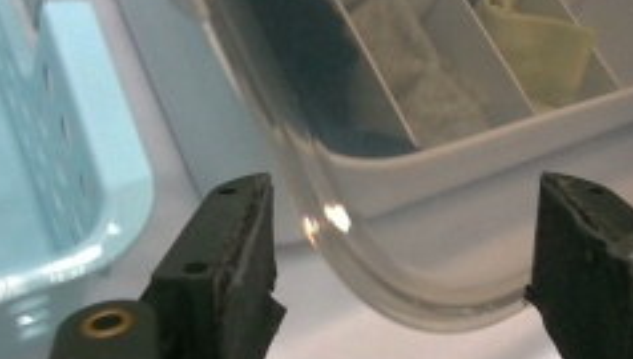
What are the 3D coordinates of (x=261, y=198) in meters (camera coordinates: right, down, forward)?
(-0.009, 0.003, 0.098)

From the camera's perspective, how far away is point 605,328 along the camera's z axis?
0.077 m

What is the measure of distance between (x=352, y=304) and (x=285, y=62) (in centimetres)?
9.8

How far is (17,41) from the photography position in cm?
16.4

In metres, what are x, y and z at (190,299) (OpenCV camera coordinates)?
(-0.015, 0.015, 0.073)

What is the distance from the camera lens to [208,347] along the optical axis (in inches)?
2.90

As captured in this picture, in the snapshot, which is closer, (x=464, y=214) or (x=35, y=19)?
(x=35, y=19)

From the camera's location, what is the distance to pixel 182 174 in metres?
0.220

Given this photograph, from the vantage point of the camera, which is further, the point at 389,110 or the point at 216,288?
the point at 389,110

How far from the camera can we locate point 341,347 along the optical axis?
0.697 feet

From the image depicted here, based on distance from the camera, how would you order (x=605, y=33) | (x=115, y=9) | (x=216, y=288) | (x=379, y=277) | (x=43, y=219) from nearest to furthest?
1. (x=216, y=288)
2. (x=379, y=277)
3. (x=43, y=219)
4. (x=115, y=9)
5. (x=605, y=33)

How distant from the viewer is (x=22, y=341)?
0.164 m

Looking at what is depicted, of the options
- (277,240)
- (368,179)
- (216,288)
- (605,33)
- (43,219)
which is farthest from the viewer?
(605,33)

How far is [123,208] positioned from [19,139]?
0.096m

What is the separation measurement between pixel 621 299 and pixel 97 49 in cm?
11.8

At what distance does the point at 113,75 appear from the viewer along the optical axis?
0.437 feet

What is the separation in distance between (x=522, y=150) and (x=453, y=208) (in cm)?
4.6

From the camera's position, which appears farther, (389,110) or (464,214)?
(464,214)

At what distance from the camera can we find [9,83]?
18.9 centimetres

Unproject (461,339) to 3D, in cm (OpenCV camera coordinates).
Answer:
(5.9, 6.5, 23.1)

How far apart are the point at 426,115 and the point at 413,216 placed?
0.184 ft

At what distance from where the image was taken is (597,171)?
0.979 ft
